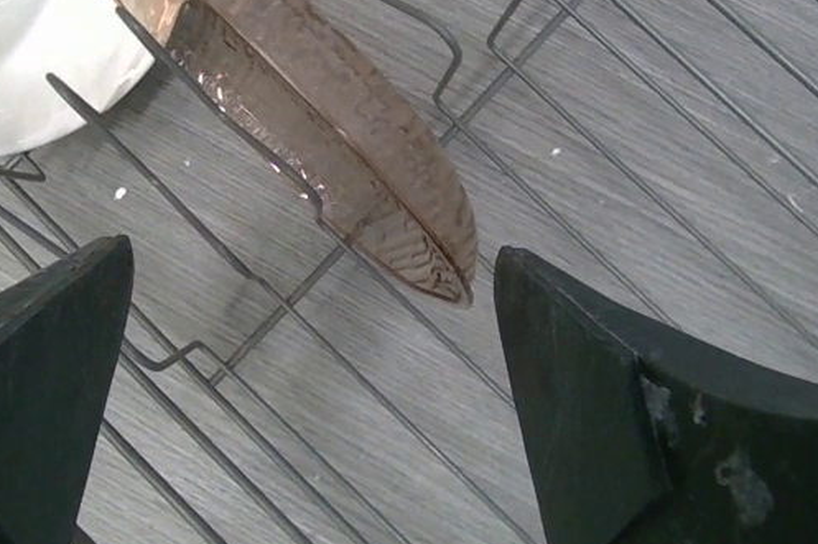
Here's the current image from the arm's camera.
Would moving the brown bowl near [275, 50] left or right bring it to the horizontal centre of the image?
right

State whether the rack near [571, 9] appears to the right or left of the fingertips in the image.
right

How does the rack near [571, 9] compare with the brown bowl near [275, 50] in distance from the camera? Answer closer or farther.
farther

